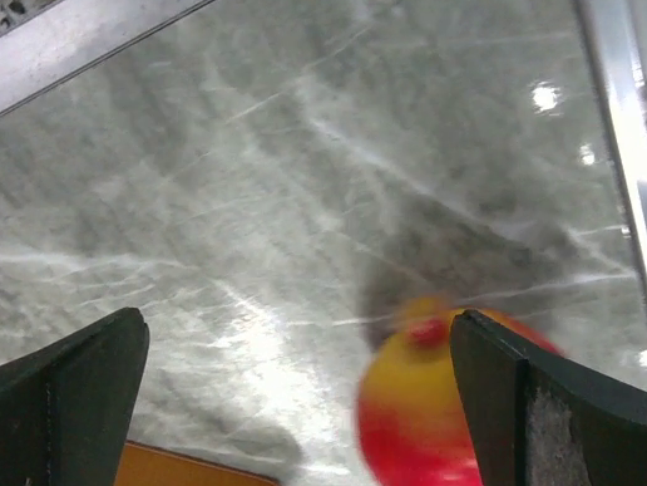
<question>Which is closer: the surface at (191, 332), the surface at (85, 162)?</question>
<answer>The surface at (85, 162).</answer>
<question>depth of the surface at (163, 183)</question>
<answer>7.2 inches.</answer>
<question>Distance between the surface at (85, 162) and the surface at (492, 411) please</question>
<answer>5.7 inches.</answer>
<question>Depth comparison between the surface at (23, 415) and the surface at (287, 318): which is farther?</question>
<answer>The surface at (287, 318).</answer>
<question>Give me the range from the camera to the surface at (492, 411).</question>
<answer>4.5 inches.</answer>
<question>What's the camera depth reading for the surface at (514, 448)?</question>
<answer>4.0 inches.</answer>
